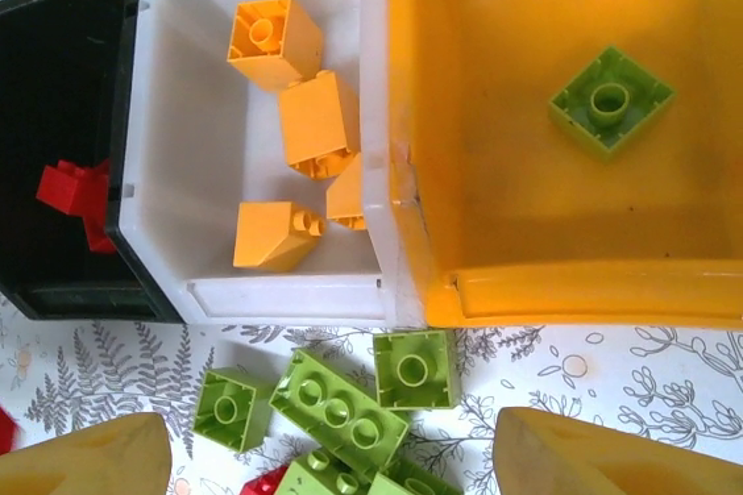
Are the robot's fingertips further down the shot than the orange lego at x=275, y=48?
yes
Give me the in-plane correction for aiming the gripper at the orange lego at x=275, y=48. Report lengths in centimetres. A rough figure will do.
left: 2, then up: 5
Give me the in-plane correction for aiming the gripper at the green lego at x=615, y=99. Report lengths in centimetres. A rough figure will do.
right: 11, then up: 4
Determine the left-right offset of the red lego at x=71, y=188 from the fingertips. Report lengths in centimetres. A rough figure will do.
left: 13
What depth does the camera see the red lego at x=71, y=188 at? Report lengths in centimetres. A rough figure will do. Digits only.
27
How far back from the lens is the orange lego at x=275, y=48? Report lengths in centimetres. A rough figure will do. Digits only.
25
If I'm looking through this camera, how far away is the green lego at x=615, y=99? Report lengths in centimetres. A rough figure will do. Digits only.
20
